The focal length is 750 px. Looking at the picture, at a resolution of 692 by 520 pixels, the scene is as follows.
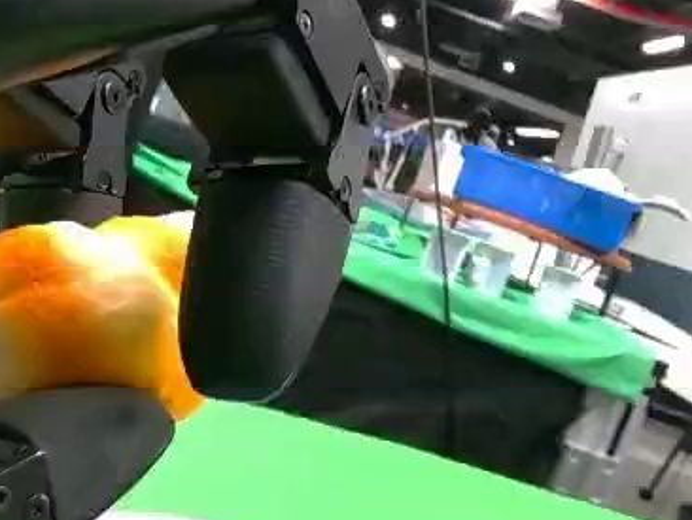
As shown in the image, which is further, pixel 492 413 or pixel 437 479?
pixel 492 413

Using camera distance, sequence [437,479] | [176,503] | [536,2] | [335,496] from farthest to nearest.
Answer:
[536,2], [437,479], [335,496], [176,503]

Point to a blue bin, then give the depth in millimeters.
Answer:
(543, 191), 1002 millimeters

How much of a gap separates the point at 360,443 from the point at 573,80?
6.73 metres

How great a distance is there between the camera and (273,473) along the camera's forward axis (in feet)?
1.37

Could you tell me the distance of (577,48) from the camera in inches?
262.55

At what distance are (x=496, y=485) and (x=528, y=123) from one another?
21.380 ft

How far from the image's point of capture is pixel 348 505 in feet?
1.36

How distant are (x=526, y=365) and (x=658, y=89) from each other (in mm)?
786

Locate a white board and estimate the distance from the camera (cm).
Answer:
[677,157], 132.5 cm

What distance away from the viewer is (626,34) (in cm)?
664.6

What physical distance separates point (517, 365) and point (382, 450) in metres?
0.43

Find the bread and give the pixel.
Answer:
(34, 303)

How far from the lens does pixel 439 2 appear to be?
21.455 feet

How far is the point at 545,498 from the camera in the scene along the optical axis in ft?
1.77

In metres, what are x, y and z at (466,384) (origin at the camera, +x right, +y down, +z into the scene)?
(0.139, 0.146, 0.904)

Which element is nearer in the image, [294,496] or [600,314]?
[294,496]

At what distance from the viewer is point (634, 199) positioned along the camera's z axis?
3.382 ft

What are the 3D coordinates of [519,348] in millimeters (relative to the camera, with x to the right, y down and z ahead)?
(197, 101, 887)

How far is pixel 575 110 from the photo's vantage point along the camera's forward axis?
22.167 ft
